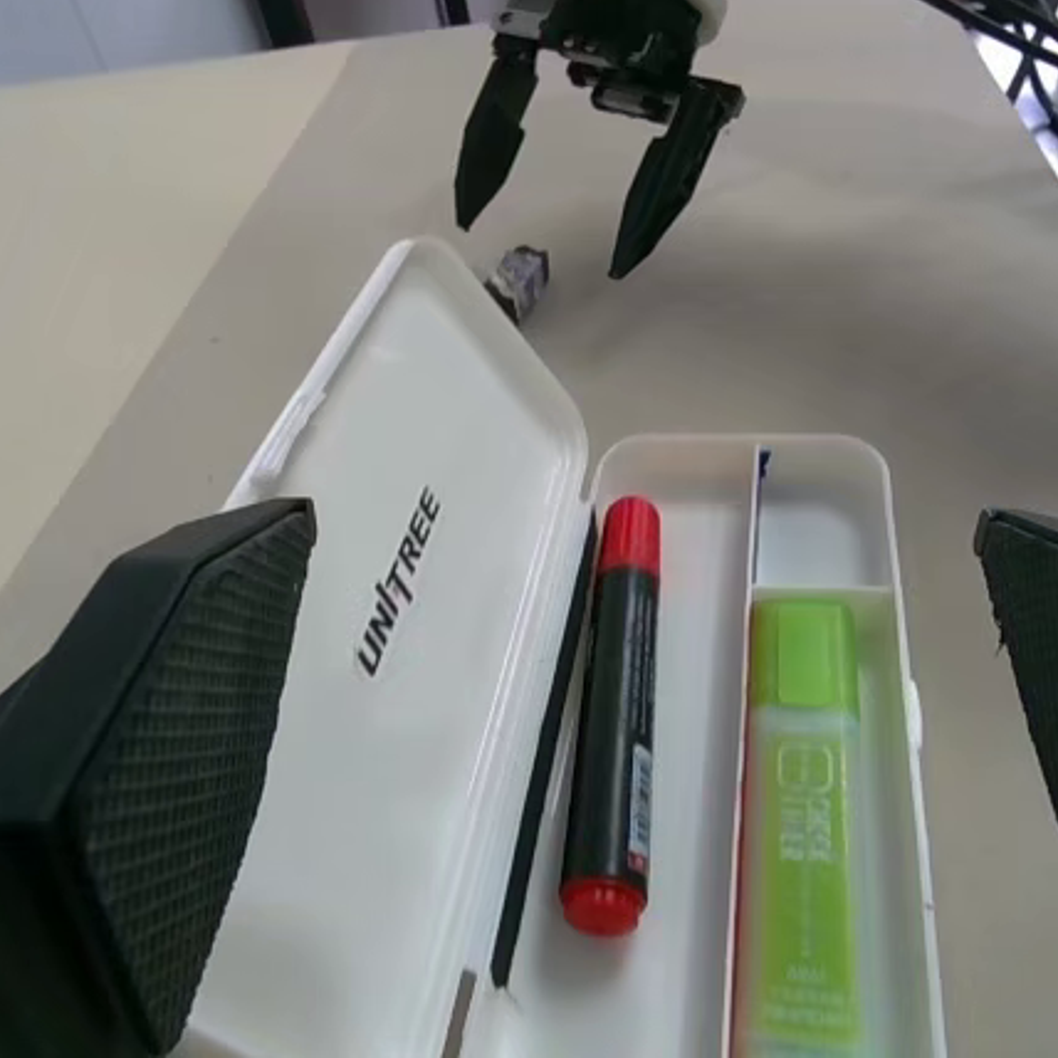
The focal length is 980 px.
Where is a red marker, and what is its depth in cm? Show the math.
Position in the image: (611, 715)
Edge pixels: (583, 712), (654, 720)
Apparent size = √((654 - 583)² + (720 - 712)²) = 71 px
Real size ≈ 1.7 cm
Distance from the camera = focal length · real size / apparent size = 980 · 1.7 / 71 = 23.5 cm
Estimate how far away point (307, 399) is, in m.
0.202
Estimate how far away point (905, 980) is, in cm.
19.0
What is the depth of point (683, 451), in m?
0.296
